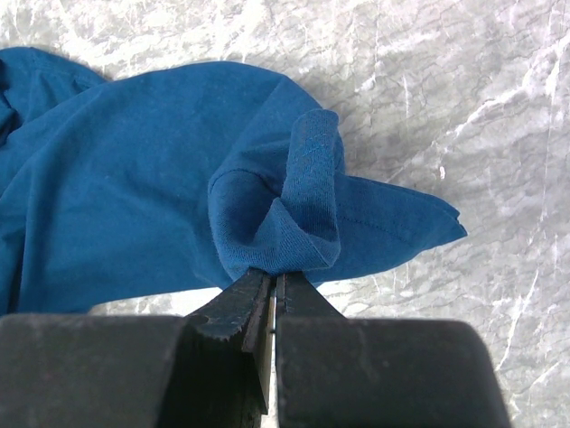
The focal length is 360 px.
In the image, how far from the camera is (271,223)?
139 millimetres

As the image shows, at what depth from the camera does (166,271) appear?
0.968 ft

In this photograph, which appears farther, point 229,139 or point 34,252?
point 34,252

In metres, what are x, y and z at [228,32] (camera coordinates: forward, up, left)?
(0.270, 0.140, 0.044)

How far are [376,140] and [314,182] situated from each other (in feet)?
0.45

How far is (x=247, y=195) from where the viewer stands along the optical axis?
0.591 feet

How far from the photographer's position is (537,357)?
26.2cm

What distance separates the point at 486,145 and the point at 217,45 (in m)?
0.21

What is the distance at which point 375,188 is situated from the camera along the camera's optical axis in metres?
0.23

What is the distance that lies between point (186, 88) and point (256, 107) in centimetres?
5.6

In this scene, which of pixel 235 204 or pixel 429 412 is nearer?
pixel 429 412

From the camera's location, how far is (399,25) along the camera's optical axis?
0.25m

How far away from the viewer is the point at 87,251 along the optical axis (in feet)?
0.97

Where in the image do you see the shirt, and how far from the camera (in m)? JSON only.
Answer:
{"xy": [294, 222], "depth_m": 0.133}

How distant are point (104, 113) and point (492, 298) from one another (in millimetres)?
330

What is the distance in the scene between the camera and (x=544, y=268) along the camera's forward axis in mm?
252

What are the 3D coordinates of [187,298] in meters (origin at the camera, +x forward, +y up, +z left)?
(0.309, -0.073, 0.084)

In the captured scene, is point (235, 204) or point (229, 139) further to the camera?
point (229, 139)
